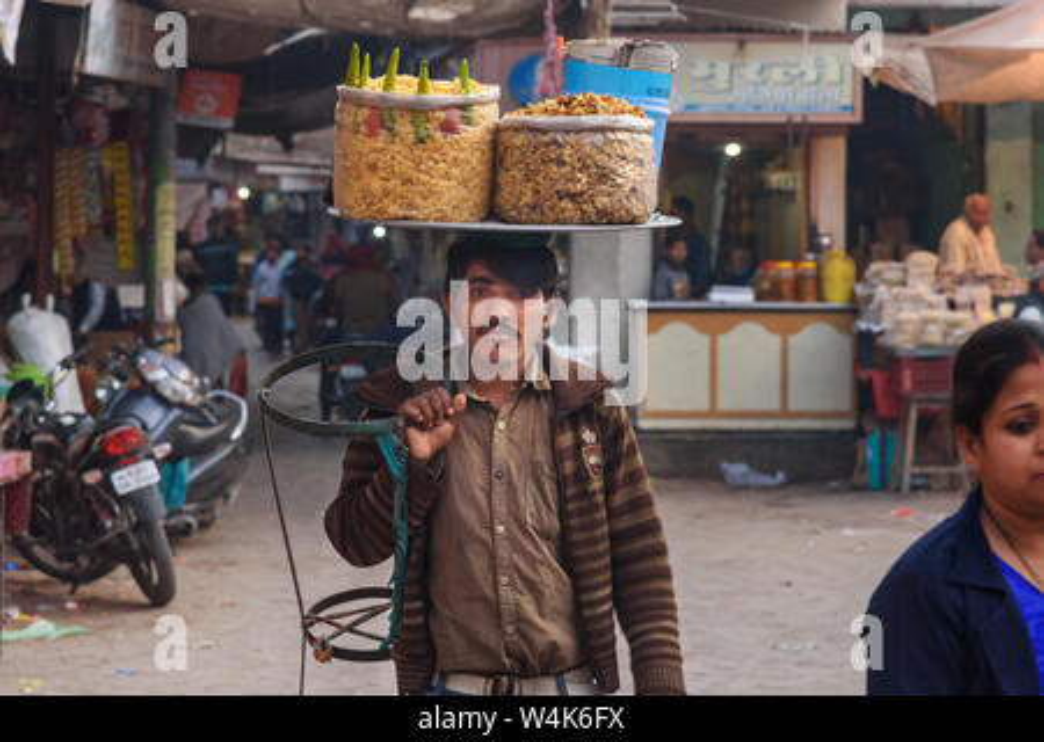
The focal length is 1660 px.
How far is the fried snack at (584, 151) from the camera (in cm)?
296.9
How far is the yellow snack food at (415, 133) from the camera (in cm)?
293.9
